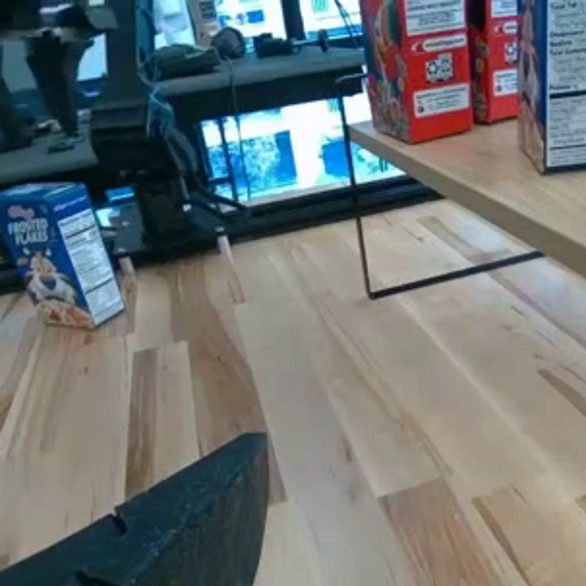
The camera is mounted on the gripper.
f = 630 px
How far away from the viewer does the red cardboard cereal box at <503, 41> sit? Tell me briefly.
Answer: 38.7 centimetres.
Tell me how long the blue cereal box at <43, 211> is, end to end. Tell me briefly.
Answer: 12.6 centimetres end to end.
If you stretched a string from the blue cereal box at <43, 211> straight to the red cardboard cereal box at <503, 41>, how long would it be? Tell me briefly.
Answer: approx 38.5 centimetres
